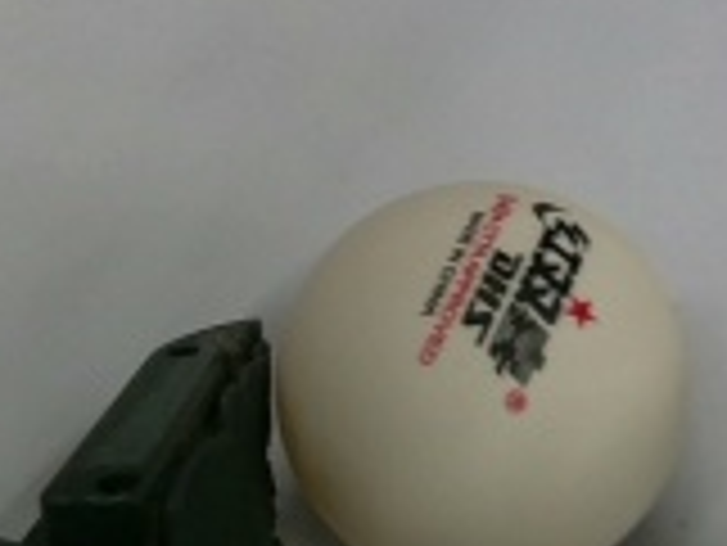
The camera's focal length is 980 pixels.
Q1. Give the depth of the matte white ping-pong ball at <480, 385> relative to the camera. [m] No need to be exact. Format: JSON
A1. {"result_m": 0.08}

Q2. i need the depth for the spot at <286, 29>
[m] No need to be exact. Format: JSON
A2. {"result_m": 0.14}

Q3. Depth of the spot at <295, 38> from the viewer, in m? No need to be exact. Format: JSON
A3. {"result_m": 0.14}

Q4. Compute the depth of the spot at <33, 282> in camera coordinates. [m] No need to be exact. Format: JSON
A4. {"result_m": 0.12}

